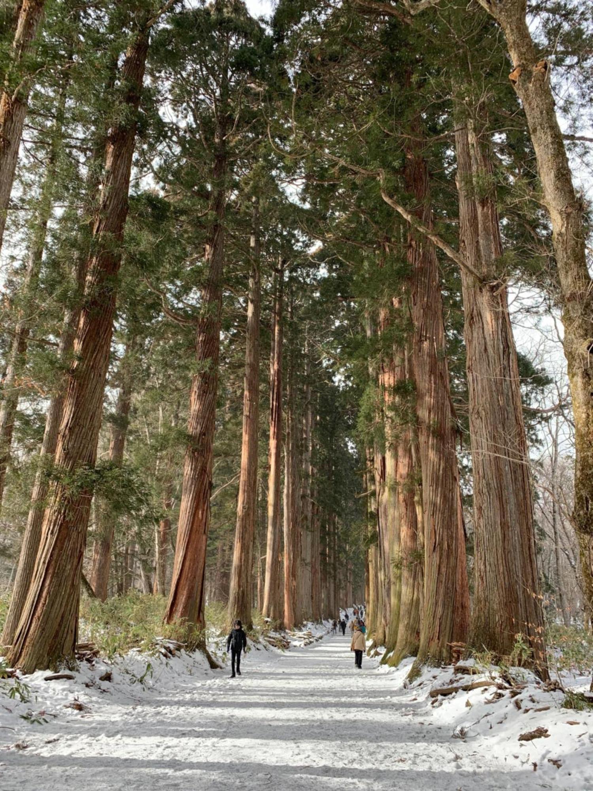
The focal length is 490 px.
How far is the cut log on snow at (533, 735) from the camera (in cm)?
386.7
